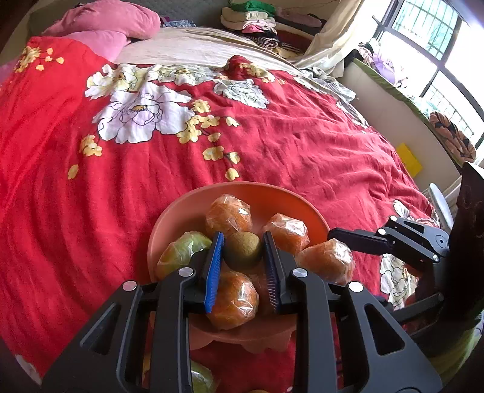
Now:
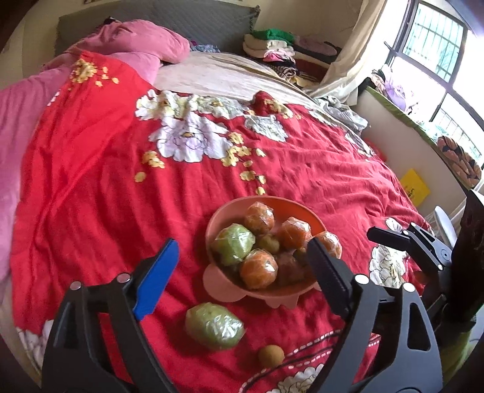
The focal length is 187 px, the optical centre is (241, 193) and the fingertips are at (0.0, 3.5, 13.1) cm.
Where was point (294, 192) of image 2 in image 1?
[280, 172]
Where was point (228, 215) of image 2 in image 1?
[183, 215]
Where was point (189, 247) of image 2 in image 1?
[128, 270]
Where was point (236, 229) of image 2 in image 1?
[187, 245]
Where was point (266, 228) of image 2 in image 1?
[238, 237]
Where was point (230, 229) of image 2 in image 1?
[178, 246]
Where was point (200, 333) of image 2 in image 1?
out of view
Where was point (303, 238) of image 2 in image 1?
[298, 247]
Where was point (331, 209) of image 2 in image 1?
[331, 194]
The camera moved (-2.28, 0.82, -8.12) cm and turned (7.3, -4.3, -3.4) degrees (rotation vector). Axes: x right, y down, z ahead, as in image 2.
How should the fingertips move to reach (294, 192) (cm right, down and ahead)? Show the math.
Same point in image 1: (280, 172)
Lens distortion: small
Corrected for the turn = (280, 172) rotated by (-7.3, 4.3, 3.4) degrees = (295, 199)
Shift in y = 199 - 192 = 7 px, too small to triangulate
Depth ~ 29.0 cm
Right of the camera ~ 8.5 cm
Down from the camera ~ -0.2 cm
Offset = (right, down, depth) - fingertips = (8.5, -0.2, 29.0) - (0.0, 3.5, 13.1) = (8.5, -3.7, 15.9) cm
Is that point where the fingertips would close? no
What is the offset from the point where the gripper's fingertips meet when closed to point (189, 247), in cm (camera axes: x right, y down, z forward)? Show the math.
Same point in image 1: (128, 270)
Lens distortion: too large to triangulate
Depth ~ 19.1 cm
Right of the camera ~ -5.7 cm
Down from the camera ~ 5.9 cm
Offset = (right, down, depth) - fingertips = (-5.7, 5.9, 19.1) - (0.0, 3.5, 13.1) = (-5.7, 2.4, 6.0) cm
Is that point where the fingertips would close? no
